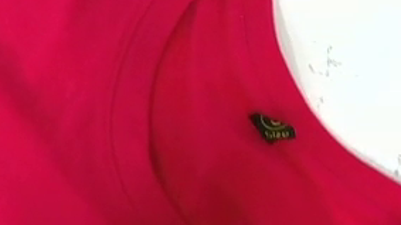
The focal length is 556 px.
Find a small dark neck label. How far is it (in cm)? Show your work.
Location: (272, 126)
Edge pixels: (252, 122), (292, 139)
Size in pixels = sqrt((292 - 252)^2 + (139 - 122)^2) = 43 px
Real size ≈ 2.0 cm
Distance from the camera = focal length * real size / size in pixels = 556 * 2.0 / 43 = 25.9 cm
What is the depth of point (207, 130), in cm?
26.1
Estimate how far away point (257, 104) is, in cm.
25.4
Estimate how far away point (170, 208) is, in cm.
26.8
